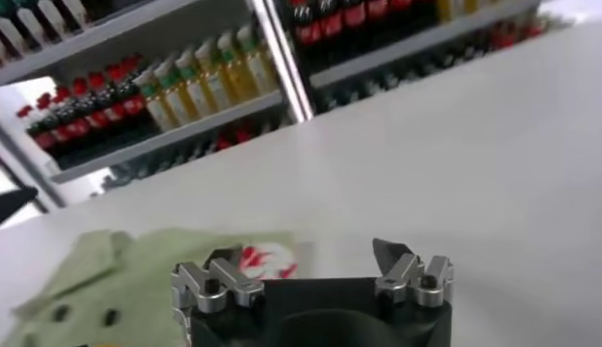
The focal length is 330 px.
The depth of point (559, 112) exceeds that of point (365, 249) by 0.063 metres.
Of the two, point (326, 51) and point (427, 140), the one nearest the camera is point (427, 140).
The image puts point (466, 102) at a depth of 0.437 metres.
Along the camera's viewing axis, the shirt @ (130, 291) is 0.347 metres out.
Measured in 3D, the distance from the shirt @ (130, 291) to point (466, 102) is 0.467 metres.
The image puts point (32, 282) at a depth of 0.442 metres.
